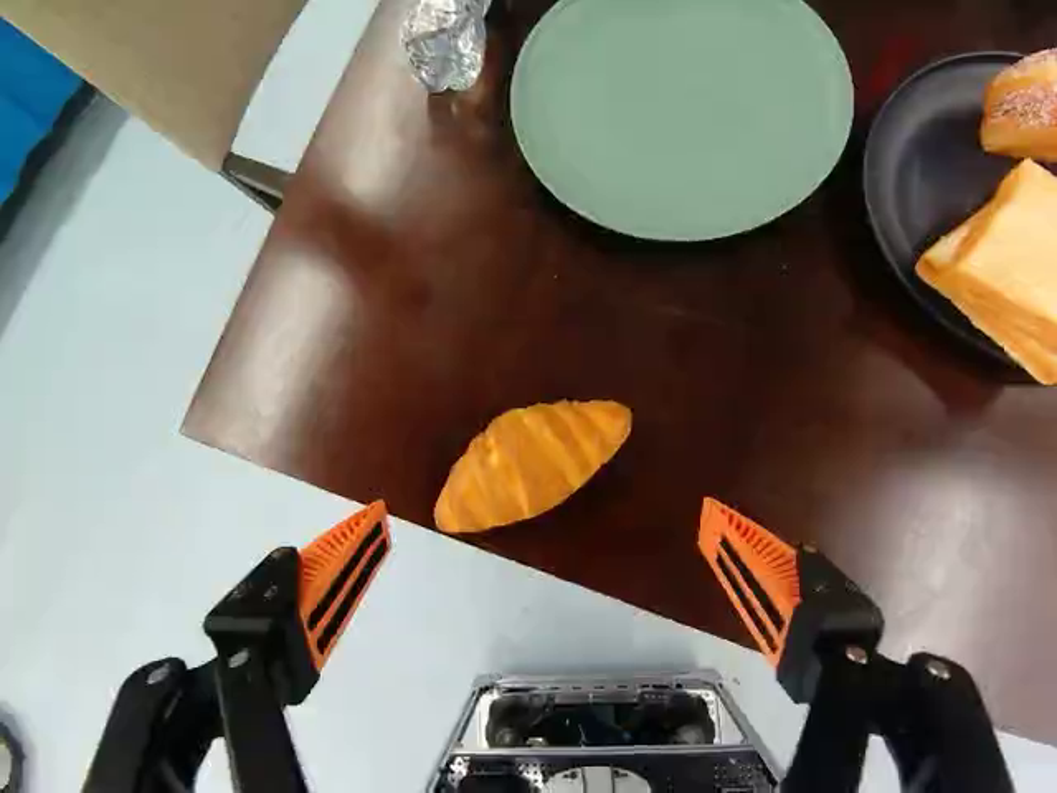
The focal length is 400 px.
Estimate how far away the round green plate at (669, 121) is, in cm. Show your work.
True size ≈ 25.3 cm
Opposite edges: (511, 121), (851, 121)
Size in the image = 851 − 511 = 340 px
Distance from the camera = focal length × true size ÷ size in the image = 400 × 25.3 ÷ 340 = 29.8 cm
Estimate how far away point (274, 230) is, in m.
0.325
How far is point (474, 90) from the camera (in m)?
0.334
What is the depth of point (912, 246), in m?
0.276
